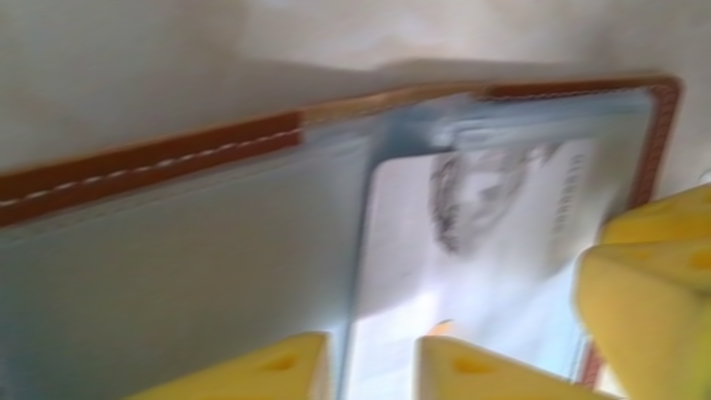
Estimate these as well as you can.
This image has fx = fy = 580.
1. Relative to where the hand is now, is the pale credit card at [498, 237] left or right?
right
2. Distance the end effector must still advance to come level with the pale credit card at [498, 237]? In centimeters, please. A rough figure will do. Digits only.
3
